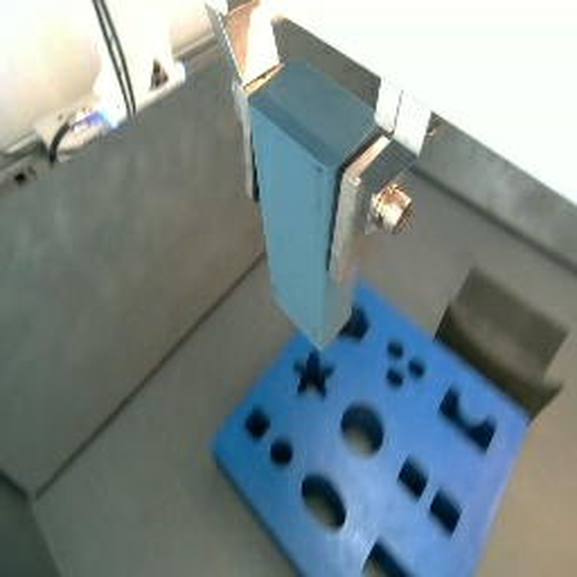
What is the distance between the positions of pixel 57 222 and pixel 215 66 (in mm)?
248

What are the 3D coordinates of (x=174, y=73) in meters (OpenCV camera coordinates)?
(-0.175, -0.267, 0.572)

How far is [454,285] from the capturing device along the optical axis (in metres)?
0.49

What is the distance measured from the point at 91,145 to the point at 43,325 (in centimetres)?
15.7

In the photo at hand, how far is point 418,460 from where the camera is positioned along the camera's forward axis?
1.090 ft

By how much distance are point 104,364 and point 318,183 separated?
0.37m

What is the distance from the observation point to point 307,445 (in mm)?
341

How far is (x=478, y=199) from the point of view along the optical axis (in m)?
0.56

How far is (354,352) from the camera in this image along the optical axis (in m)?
0.39

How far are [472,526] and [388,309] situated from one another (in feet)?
0.59

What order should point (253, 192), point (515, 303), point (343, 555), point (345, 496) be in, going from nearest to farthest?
point (253, 192) → point (343, 555) → point (345, 496) → point (515, 303)

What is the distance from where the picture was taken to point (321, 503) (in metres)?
0.36

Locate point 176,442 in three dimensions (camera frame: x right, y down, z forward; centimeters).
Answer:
(-11.7, 12.8, 39.4)

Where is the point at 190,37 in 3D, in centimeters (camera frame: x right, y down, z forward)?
(-23.5, -49.0, 90.1)

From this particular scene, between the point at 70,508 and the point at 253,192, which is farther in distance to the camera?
the point at 70,508

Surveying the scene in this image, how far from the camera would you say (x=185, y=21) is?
875mm

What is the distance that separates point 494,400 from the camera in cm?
35.9

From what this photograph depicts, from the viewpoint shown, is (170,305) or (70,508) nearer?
(70,508)

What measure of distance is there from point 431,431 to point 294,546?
0.512 ft

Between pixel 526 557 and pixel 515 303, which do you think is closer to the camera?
pixel 526 557

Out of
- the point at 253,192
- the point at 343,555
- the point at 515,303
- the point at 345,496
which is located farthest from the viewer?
the point at 515,303

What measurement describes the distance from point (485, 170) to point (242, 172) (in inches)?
14.86

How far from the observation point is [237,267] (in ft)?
1.63
